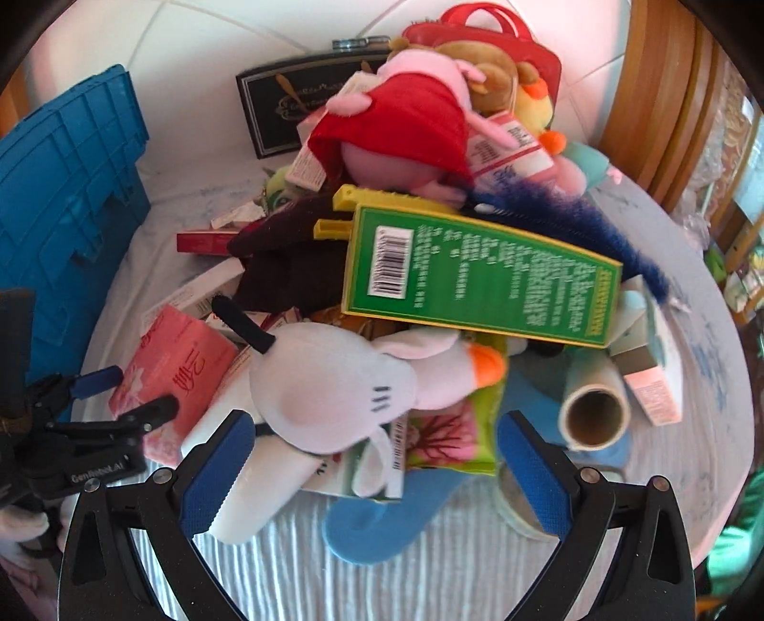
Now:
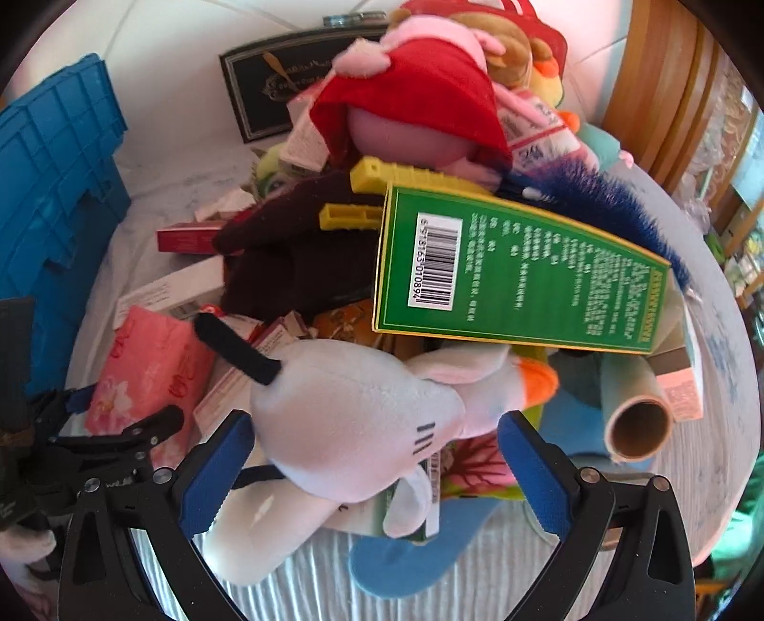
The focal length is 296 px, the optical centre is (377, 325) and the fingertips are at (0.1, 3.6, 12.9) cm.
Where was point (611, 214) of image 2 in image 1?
[566, 224]
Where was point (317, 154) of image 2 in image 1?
[317, 176]
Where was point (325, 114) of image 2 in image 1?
[321, 145]
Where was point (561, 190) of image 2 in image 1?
[518, 205]
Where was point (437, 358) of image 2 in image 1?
[393, 337]
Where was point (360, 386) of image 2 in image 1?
[330, 356]
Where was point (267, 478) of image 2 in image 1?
[260, 436]
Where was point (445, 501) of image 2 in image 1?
[409, 472]
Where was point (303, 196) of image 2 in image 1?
[301, 212]
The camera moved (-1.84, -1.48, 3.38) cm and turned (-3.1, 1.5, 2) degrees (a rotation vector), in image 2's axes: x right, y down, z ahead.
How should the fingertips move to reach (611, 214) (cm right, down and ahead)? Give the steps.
Same point in image 1: (566, 224)
Lens distortion: too large to triangulate
Depth ≈ 11.4 cm
Right of the camera ≈ 12.7 cm
Down from the camera ≈ -6.0 cm
Offset = (right, down, depth) − fingertips = (12.7, -6.0, 11.4) − (0.1, 3.6, 12.9) = (12.6, -9.6, -1.5) cm
Between the fingers? no
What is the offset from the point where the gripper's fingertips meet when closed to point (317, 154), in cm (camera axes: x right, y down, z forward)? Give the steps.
Same point in image 1: (317, 176)
Lens distortion: large, but it mostly cancels out here
Without the rotation = (317, 176) rotated by (3.1, -1.5, -2) degrees = (301, 157)
Disparity in x = 301 − 317 = -16 px
Pixels from centre = 301 − 377 = -76 px
Depth = (focal length × move right − pixels from centre × move ahead) ÷ disparity = (296 × (-1.84) − (-76) × 3.38) ÷ (-16) = (-544.64 − (-256.88)) ÷ (-16) = -287.76 ÷ (-16) = 18.0 cm
Right of the camera ≈ -4.2 cm
Down from the camera ≈ -12.1 cm
Offset = (right, down, depth) − fingertips = (-4.2, -12.1, 18.0) − (0.1, 3.6, 12.9) = (-4.3, -15.7, 5.1) cm
Between the fingers? no
